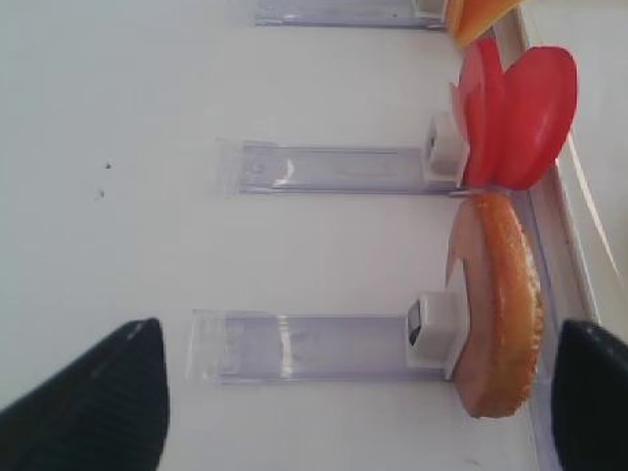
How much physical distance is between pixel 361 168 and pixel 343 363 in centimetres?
12.4

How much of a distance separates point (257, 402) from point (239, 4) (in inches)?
11.47

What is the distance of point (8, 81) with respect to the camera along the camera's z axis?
0.43 m

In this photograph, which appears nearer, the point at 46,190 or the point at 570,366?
the point at 570,366

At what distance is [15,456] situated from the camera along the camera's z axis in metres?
0.08

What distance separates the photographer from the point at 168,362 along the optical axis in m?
0.33

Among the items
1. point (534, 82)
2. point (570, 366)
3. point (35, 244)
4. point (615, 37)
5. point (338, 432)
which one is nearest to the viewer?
point (570, 366)

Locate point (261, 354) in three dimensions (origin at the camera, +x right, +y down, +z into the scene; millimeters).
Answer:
(-26, 58, 334)

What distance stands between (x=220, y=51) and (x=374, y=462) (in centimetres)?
28.3

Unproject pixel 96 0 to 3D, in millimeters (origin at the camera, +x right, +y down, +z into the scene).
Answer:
(-154, -167, 474)

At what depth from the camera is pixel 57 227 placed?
37.4 centimetres

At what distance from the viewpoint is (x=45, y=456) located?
3.18 inches

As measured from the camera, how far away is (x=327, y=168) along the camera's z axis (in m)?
0.40

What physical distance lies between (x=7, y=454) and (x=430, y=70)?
0.41 meters

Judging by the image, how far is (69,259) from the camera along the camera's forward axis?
14.29 inches

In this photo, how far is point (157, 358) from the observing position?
11.9 centimetres

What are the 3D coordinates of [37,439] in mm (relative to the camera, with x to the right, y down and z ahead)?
(-32, 24, 82)

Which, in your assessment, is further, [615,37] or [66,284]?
[615,37]

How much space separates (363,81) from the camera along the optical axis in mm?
437

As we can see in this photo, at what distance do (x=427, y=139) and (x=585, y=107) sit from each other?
4.86 inches

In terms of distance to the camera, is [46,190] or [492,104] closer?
[492,104]

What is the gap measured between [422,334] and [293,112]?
0.603ft

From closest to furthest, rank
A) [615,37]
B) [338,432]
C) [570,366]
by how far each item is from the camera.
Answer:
1. [570,366]
2. [338,432]
3. [615,37]
